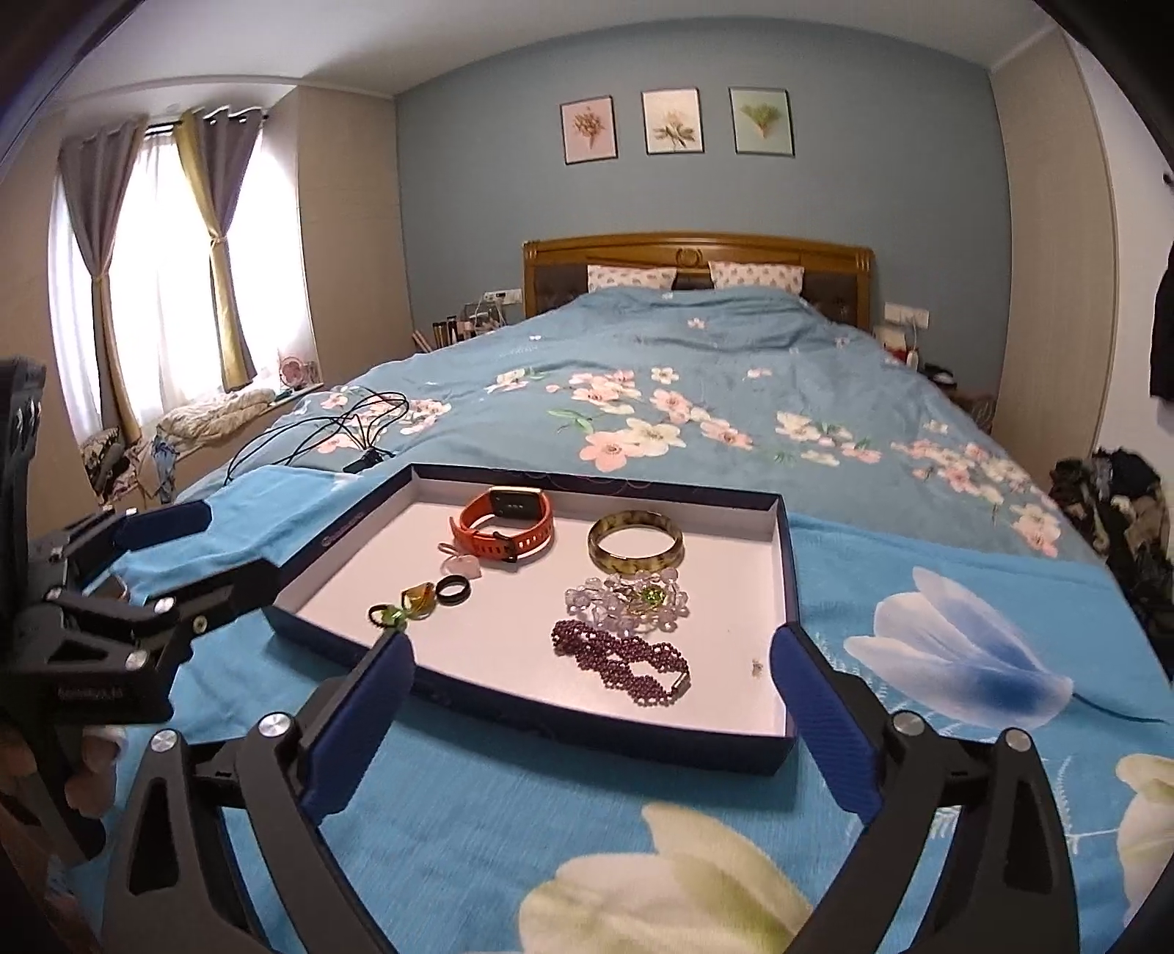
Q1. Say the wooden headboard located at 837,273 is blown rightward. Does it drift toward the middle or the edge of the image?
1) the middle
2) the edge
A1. 2

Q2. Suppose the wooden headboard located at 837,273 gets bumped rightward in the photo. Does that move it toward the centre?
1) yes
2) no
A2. 2

